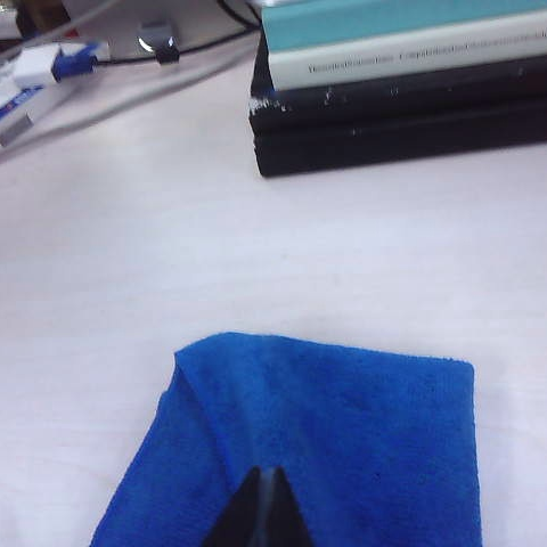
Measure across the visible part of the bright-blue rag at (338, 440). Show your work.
Real size: about 14.8 cm
Edge pixels: (144, 440), (474, 440)
Apparent size = 474 - 144 = 330 px
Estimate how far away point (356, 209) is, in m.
0.350
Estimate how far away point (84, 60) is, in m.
0.525
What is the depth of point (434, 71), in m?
0.361
